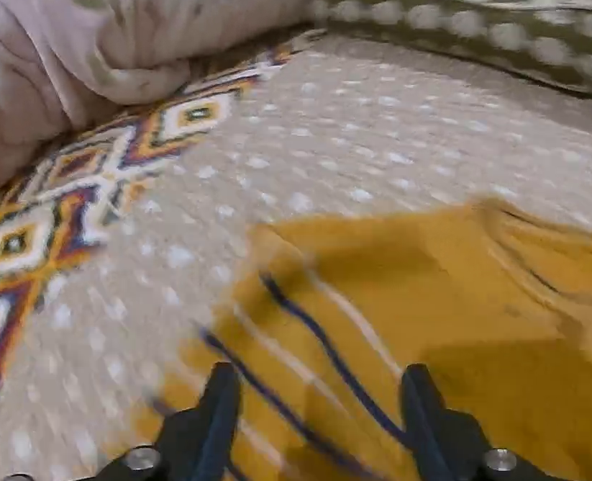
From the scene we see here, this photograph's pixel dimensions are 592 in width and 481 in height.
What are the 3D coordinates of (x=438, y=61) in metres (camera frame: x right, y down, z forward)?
(0.172, -0.222, 0.492)

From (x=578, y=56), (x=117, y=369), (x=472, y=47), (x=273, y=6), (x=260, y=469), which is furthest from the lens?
(x=273, y=6)

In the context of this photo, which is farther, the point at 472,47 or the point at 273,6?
the point at 273,6

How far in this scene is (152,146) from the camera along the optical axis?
419 mm

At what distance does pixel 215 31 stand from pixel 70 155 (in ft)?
0.748

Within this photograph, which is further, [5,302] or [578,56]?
[578,56]

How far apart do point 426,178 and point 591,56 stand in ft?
0.847

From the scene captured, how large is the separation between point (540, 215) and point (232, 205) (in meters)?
0.237

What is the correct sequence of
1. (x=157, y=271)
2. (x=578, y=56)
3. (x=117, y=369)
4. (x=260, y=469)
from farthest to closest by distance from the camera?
(x=578, y=56), (x=157, y=271), (x=117, y=369), (x=260, y=469)

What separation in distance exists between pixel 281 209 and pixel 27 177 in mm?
300

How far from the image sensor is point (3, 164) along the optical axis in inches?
15.68

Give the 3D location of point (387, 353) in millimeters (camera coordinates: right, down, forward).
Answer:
(43, 53, 199)

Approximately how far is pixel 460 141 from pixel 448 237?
0.450 ft

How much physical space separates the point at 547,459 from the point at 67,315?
29.9 cm

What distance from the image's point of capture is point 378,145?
0.378 meters

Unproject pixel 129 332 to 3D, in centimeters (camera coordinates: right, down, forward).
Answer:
(-10.7, 5.8, 26.4)

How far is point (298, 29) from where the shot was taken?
24.48 inches

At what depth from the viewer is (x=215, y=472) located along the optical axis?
85mm

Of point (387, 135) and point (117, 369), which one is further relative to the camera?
point (387, 135)

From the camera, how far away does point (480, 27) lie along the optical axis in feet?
1.413

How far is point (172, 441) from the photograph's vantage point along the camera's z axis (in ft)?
0.276

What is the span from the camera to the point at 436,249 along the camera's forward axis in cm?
26.7

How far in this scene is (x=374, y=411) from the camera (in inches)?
7.08
